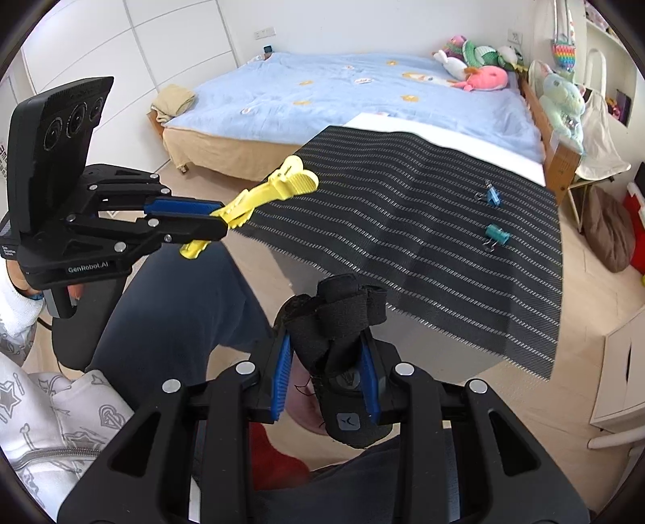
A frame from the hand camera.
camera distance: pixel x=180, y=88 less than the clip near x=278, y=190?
no
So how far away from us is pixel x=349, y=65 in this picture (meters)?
1.09 m
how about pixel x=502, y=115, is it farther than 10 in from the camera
yes
